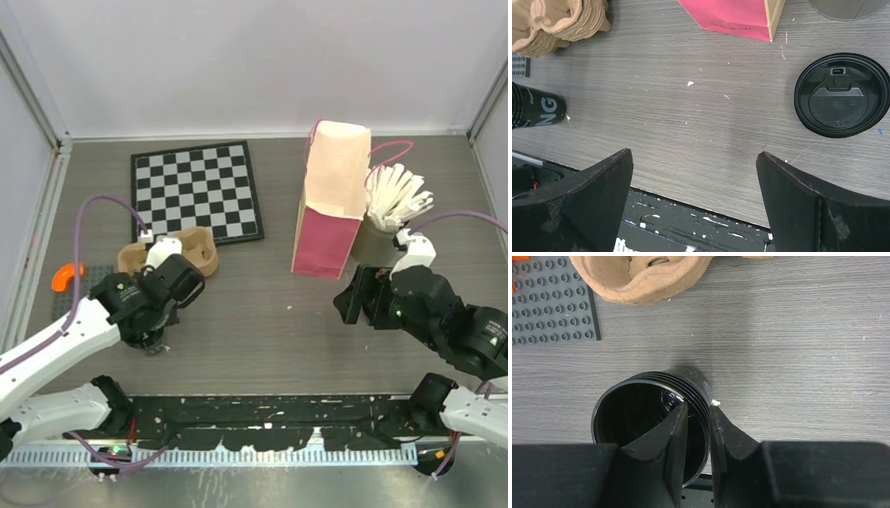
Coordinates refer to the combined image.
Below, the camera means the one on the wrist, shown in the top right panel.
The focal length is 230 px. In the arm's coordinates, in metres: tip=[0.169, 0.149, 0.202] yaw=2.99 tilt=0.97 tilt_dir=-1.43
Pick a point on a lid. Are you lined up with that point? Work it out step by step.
Lid: pixel (842, 95)
Going straight down, the gripper lands at: (748, 145)
Offset right in the image ≈ 0.113 m
Offset up in the image ≈ 0.060 m
Image right, in the arm's axes = (cos(yaw), sin(yaw)) = (cos(2.99), sin(2.99)) = (-0.989, 0.151)
Image up, in the arm's axes = (-sin(yaw), cos(yaw)) = (-0.151, -0.989)
Move = offset right × image right + offset up × image up = 0.113 × (-0.989, 0.151) + 0.060 × (-0.151, -0.989) = (-0.121, -0.042) m
New position = tip + move = (0.169, 0.149) + (-0.121, -0.042) = (0.048, 0.107) m
Length of the move = √((-0.121)² + (-0.042)²) = 0.128 m
Lined up (within 0.02 m)? 0.128 ≥ 0.02, so no
